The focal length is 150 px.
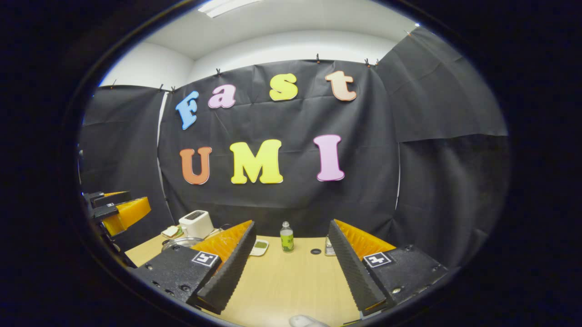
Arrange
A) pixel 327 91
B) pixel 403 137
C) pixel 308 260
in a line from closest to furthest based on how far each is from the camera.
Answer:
1. pixel 308 260
2. pixel 403 137
3. pixel 327 91

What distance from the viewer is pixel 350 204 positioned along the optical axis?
0.857m

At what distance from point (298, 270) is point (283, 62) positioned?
4.986ft

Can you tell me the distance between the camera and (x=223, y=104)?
94.2 centimetres

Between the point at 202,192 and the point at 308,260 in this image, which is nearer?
the point at 308,260

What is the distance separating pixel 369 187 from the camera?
0.827m

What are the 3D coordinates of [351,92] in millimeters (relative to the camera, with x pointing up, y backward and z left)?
(586, -819, -407)

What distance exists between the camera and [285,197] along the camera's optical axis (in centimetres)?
90.0

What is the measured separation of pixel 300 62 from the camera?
2.799 feet

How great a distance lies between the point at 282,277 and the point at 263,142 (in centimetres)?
87.4

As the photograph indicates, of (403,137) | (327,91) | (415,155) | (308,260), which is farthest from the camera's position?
(327,91)

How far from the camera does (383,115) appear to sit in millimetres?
790

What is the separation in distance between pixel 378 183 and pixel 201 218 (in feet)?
3.752

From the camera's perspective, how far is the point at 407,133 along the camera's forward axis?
0.679m

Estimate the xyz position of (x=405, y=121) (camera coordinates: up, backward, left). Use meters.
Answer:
(0.331, -0.680, -0.726)

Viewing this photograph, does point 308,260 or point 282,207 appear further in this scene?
point 282,207

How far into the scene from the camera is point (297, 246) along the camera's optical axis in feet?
2.267

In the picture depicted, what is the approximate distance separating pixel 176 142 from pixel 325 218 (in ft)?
4.494

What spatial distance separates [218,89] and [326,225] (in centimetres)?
145.9

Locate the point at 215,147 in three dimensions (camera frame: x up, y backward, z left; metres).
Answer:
(0.156, -0.917, 0.540)

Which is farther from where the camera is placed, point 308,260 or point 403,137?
point 403,137

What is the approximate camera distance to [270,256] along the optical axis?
0.599 meters

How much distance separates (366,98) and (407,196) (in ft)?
2.565
